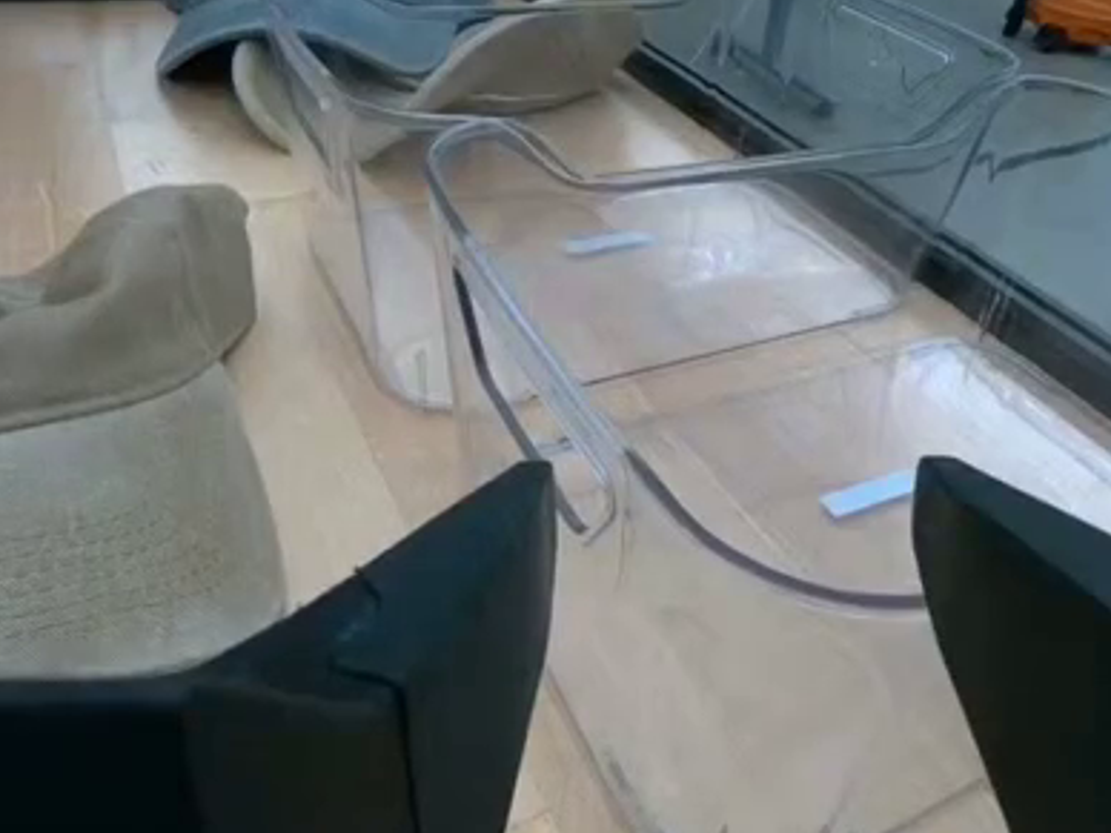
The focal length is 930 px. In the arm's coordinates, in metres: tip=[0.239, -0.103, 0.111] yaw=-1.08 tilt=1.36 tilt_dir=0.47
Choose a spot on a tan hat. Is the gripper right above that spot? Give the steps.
Tan hat: pixel (41, 493)
Spot straight below the gripper: below the picture
Offset right in the picture ≈ -0.153 m
Offset up in the picture ≈ 0.093 m
Picture right, in the arm's axes = (cos(yaw), sin(yaw)) = (cos(-1.08), sin(-1.08)) = (0.471, -0.882)
Picture up, in the arm's axes = (-sin(yaw), cos(yaw)) = (0.882, 0.471)
Move = offset right × picture right + offset up × picture up = -0.153 × (0.471, -0.882) + 0.093 × (0.882, 0.471) = (0.010, 0.179) m
Goal = tip + move = (0.239, -0.103) + (0.010, 0.179) = (0.249, 0.076) m
Length of the move = √(0.010² + 0.179²) = 0.179 m
Lined up (within 0.02 m)? 0.179 ≥ 0.02, so no
